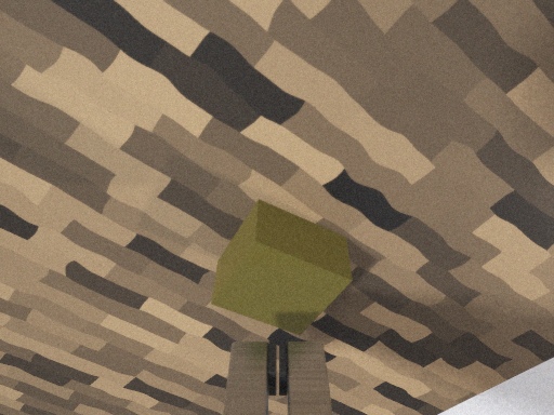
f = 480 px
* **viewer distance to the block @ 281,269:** 17.4 centimetres
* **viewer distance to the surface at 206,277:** 21.2 centimetres
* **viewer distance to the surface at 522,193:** 18.0 centimetres
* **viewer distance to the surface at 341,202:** 18.4 centimetres
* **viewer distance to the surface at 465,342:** 23.8 centimetres
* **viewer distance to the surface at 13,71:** 15.4 centimetres
